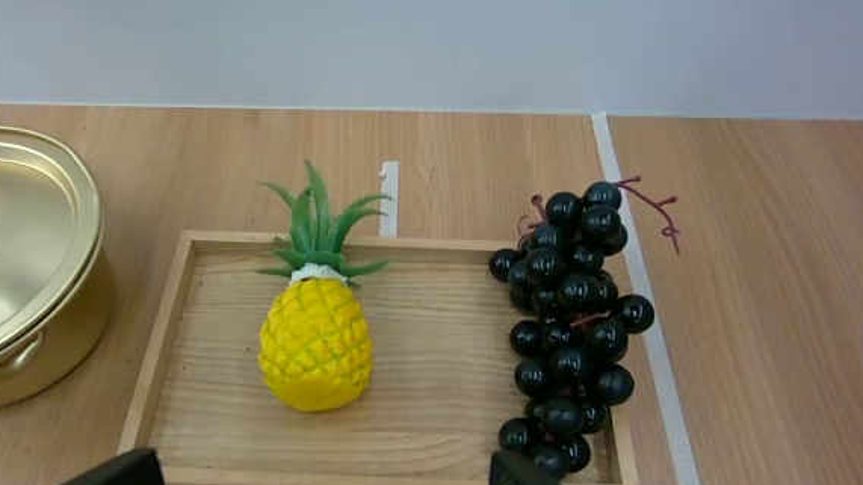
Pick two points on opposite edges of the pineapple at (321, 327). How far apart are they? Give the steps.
Real span ≈ 12.1 cm
Opposite edges: (319, 410), (326, 193)
Span in the image = √((326 - 319)² + (410 - 193)²) = 217 px
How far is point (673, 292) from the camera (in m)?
0.375
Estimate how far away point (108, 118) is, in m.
0.462
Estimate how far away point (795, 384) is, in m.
0.341
